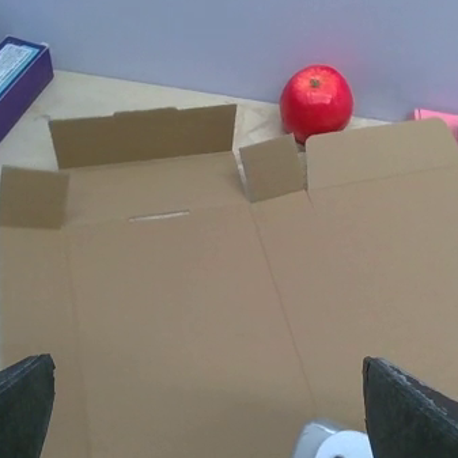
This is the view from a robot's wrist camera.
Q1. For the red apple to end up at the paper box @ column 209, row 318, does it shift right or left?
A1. left

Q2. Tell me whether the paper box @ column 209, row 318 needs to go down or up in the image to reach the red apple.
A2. up

